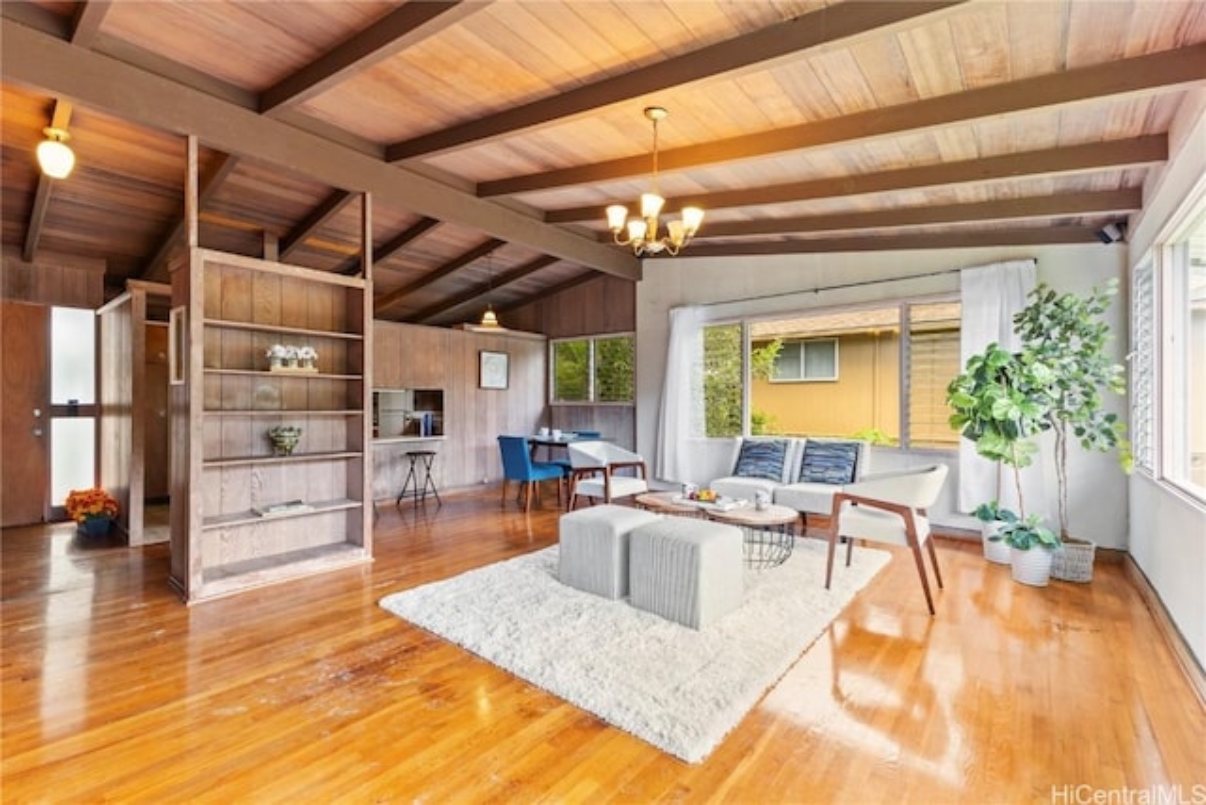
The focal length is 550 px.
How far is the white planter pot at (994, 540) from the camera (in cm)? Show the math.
Opposite edges: (993, 520), (998, 564)
Real size ≈ 33.1 cm
Size in pixels = √((998 − 993)² + (564 − 520)²) = 44 px
Distance = focal length × real size / size in pixels = 550 × 33.1 / 44 = 413.8 cm
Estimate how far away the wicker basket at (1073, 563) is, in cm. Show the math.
Opposite edges: (1074, 538), (1074, 582)
Real size ≈ 29.9 cm
Size in pixels = 582 − 538 = 44 px
Distance = focal length × real size / size in pixels = 550 × 29.9 / 44 = 373.8 cm
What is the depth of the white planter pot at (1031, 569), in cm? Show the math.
Opposite edges: (1010, 564), (1052, 564)
Real size ≈ 27.3 cm
Size in pixels = 1052 − 1010 = 42 px
Distance = focal length × real size / size in pixels = 550 × 27.3 / 42 = 357.5 cm
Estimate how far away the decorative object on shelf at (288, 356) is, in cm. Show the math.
Opposite edges: (266, 357), (318, 358)
Real size ≈ 37.1 cm
Size in pixels = √((318 − 266)² + (358 − 357)²) = 52 px
Distance = focal length × real size / size in pixels = 550 × 37.1 / 52 = 392.4 cm
